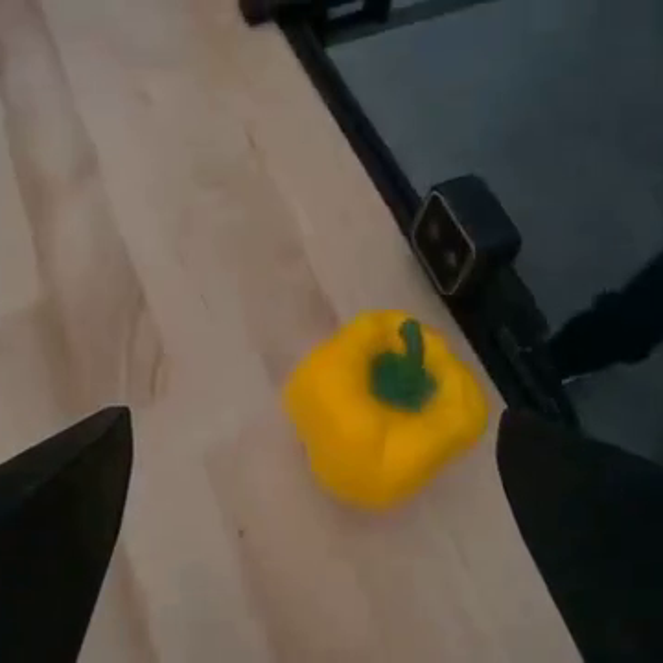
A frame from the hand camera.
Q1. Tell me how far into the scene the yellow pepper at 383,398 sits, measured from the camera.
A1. About 222 millimeters

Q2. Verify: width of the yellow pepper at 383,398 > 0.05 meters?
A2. Yes

